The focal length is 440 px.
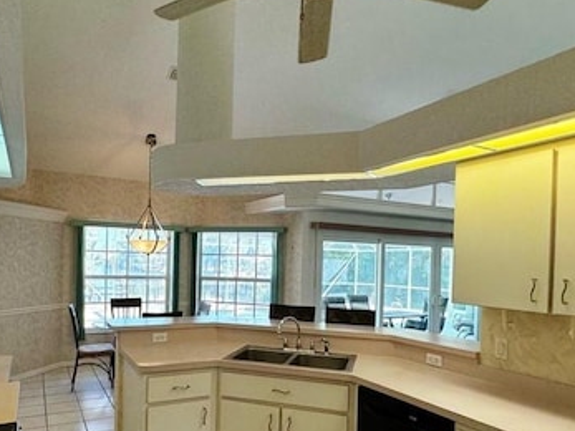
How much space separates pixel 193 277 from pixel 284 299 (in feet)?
4.85

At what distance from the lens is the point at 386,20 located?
309 cm

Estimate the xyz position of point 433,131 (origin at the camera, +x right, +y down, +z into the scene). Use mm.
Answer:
(621, -345, 2042)

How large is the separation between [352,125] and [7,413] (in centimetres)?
415

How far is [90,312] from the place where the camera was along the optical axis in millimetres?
5858

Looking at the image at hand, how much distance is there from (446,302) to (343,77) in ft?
15.4

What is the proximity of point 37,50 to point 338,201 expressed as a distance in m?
3.76

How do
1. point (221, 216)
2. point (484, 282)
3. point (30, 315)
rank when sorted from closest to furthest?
point (484, 282) < point (30, 315) < point (221, 216)

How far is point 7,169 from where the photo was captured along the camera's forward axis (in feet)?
11.5

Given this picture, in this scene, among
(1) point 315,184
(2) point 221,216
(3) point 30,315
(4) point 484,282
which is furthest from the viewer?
(2) point 221,216

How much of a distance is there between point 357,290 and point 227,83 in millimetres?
4481

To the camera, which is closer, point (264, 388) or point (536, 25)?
point (264, 388)

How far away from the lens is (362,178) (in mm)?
2591

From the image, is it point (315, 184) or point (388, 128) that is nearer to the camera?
point (388, 128)

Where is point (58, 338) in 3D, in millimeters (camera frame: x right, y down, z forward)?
(-3182, 1720, 5567)

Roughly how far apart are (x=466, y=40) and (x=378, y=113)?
4.51 ft

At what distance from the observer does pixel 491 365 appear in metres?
2.45

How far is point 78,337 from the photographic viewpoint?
15.9ft

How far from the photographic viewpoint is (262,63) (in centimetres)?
354

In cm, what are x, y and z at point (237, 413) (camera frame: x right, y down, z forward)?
(-32, 128, 263)

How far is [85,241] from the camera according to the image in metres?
5.91

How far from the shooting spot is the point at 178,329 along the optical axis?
319cm

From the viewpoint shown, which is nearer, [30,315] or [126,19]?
[126,19]
